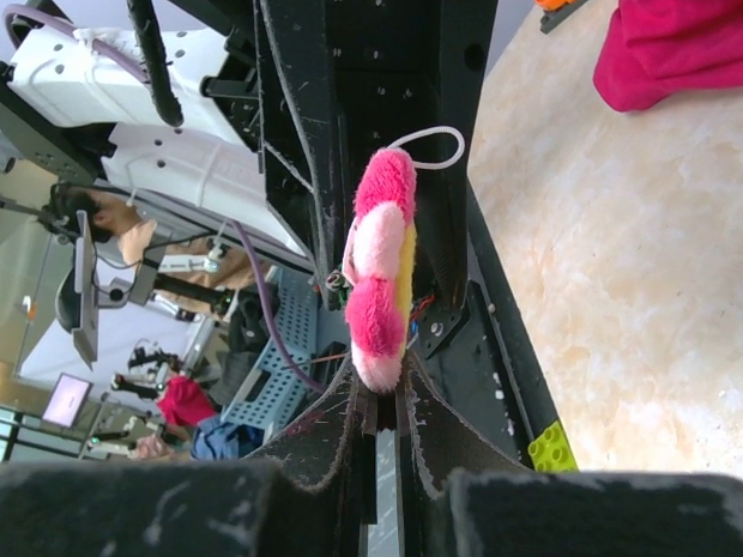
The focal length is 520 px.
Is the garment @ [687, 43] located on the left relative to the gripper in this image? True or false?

false

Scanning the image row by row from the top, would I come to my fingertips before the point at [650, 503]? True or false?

True.

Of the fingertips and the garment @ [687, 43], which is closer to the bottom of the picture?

The fingertips are closer to the bottom edge than the garment @ [687, 43].

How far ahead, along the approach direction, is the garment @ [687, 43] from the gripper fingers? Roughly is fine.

In the gripper's forward direction, the gap from the tips to the garment @ [687, 43] measures 246 mm.

